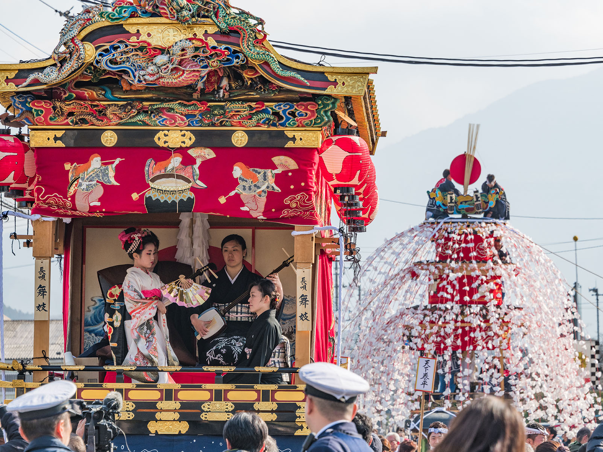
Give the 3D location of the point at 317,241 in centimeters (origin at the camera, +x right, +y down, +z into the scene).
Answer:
(17, 17, 1831)

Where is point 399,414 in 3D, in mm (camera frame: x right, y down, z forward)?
(1506, 2888, 25288)

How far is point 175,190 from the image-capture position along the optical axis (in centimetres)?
1729

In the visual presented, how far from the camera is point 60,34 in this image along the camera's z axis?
1738cm

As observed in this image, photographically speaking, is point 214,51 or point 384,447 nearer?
point 384,447

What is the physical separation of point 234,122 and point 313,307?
2676 mm

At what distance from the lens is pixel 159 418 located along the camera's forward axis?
1613cm

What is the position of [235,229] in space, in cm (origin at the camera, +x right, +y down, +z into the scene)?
(-80, 4, 2018)

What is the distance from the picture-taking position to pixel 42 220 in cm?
1767

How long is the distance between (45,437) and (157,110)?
10544 millimetres

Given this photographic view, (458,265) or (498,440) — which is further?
(458,265)

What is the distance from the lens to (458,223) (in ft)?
95.7

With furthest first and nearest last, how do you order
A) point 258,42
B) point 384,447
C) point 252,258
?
1. point 252,258
2. point 258,42
3. point 384,447

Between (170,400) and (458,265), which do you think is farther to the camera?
(458,265)

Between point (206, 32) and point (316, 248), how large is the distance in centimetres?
339

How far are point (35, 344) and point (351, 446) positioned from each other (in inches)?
441

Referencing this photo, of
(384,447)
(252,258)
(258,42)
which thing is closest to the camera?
(384,447)

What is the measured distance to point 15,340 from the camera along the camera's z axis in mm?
70765

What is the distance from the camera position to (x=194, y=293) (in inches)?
721

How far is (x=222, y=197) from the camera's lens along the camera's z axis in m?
17.2

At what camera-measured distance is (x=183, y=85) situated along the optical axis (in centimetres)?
1732

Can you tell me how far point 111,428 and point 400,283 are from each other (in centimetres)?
1581

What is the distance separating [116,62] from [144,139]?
0.88 metres
